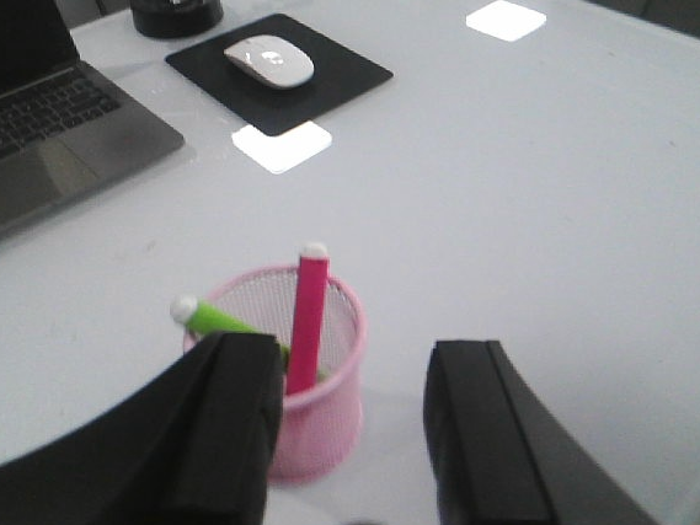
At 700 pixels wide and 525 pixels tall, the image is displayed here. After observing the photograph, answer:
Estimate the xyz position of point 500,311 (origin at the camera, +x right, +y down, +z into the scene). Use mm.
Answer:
(105, 34, 421)

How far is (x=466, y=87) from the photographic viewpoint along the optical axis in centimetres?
60.6

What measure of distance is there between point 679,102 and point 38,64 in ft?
2.107

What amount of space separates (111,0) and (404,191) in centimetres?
64.9

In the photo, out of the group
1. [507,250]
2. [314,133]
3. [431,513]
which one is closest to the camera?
[431,513]

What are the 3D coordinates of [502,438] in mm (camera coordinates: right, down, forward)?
(22, 25, 87)

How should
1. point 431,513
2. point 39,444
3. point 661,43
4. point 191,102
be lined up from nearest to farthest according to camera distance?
point 431,513
point 39,444
point 191,102
point 661,43

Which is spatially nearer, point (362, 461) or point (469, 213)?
point (362, 461)

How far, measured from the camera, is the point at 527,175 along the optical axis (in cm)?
51.5

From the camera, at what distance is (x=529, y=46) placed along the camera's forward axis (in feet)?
2.148

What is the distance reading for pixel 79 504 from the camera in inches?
2.63

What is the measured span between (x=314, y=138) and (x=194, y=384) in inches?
18.97

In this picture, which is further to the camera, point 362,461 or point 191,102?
point 191,102

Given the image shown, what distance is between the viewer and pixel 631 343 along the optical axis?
1.313ft

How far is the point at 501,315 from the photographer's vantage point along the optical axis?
16.48 inches

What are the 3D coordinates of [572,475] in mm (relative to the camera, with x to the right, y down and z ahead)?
(28, 27, 78)

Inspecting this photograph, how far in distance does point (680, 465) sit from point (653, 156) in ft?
0.931

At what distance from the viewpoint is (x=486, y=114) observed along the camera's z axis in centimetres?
57.4

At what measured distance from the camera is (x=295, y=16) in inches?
28.48

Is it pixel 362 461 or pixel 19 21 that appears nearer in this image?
pixel 362 461

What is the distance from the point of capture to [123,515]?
0.231ft

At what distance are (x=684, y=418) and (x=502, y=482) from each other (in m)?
0.345

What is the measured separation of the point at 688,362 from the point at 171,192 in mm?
408
